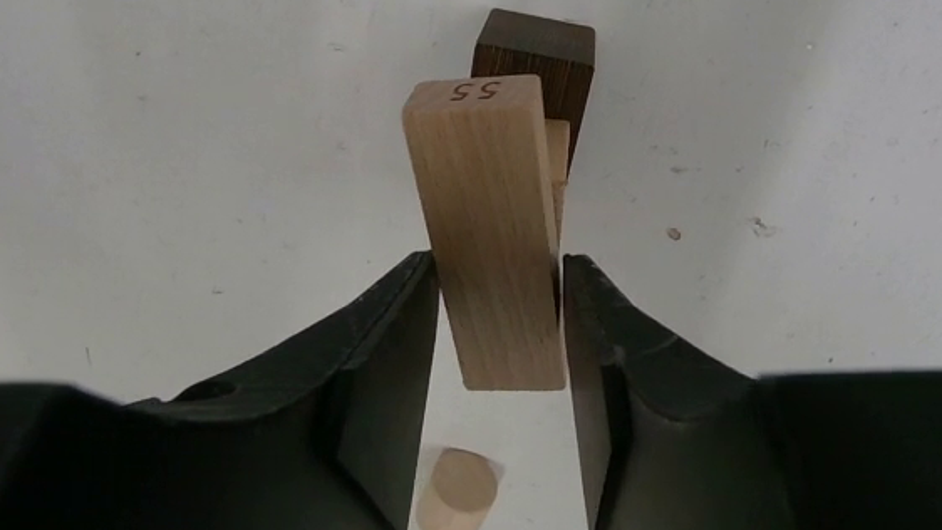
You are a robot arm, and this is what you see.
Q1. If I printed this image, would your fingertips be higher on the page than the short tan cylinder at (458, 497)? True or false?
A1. True.

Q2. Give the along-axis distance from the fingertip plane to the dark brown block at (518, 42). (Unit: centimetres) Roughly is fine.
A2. Approx. 5 cm.

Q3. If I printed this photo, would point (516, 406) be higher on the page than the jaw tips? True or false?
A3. False.

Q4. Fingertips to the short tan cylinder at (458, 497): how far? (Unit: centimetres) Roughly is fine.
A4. 16 cm, roughly.

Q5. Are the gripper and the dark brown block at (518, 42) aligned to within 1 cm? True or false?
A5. false

